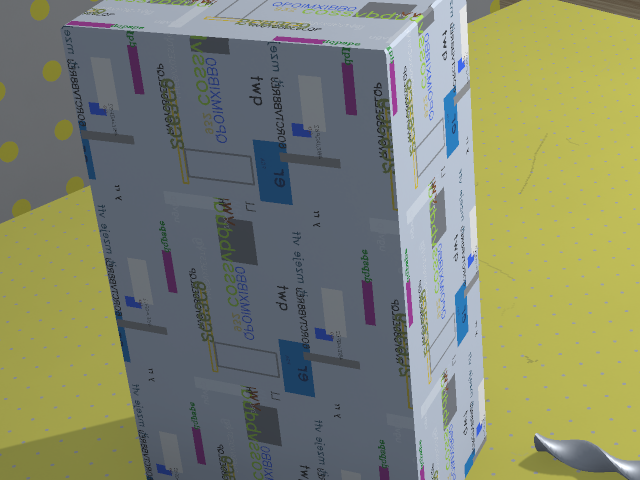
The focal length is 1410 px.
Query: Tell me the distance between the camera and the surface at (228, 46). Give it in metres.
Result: 0.367 m
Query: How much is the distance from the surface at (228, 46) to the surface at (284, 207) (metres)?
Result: 0.047 m
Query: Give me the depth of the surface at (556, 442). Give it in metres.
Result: 0.455 m
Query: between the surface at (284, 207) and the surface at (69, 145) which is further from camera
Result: The surface at (69, 145)
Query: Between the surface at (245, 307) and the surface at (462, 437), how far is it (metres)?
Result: 0.087 m
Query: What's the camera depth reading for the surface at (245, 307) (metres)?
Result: 0.408 m
